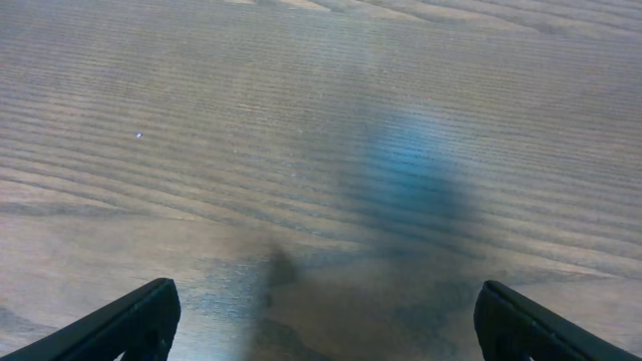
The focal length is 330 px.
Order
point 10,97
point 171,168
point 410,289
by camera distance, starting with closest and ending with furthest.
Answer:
point 410,289 < point 171,168 < point 10,97

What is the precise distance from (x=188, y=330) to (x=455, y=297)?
0.133 meters

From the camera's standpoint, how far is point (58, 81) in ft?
0.733

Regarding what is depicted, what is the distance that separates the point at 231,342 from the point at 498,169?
17.5 cm

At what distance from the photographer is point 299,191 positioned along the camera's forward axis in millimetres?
188

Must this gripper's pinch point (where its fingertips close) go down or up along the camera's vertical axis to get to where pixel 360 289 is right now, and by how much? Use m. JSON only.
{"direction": "down", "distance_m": 0.021}

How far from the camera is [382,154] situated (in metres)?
0.199

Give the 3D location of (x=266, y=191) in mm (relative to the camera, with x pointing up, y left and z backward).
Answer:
(-6, 33, -188)

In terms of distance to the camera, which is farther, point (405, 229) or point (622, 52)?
point (622, 52)

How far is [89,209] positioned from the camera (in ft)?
0.602

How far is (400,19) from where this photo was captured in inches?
9.82

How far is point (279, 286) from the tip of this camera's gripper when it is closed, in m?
0.077

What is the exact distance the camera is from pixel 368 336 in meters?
0.156

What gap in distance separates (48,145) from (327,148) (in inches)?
6.86

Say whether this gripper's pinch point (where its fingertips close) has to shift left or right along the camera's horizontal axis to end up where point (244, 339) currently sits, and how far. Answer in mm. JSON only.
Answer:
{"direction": "left", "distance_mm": 37}

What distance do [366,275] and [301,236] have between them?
40 mm

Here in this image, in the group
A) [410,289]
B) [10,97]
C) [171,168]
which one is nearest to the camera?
[410,289]

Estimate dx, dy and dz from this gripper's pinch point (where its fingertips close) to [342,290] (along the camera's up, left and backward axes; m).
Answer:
(-0.022, -0.011, -0.070)

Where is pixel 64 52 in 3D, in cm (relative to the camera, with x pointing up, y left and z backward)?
(9.4, 18.9, -23.5)

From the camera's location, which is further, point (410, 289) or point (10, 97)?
point (10, 97)

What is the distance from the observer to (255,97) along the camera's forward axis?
0.712ft

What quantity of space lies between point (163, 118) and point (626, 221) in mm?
282

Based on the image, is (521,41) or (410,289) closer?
(410,289)

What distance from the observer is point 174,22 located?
24.8cm

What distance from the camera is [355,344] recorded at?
15.4cm

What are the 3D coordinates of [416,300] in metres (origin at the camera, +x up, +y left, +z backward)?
(-0.060, -0.047, -0.163)

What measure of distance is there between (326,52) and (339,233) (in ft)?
0.439
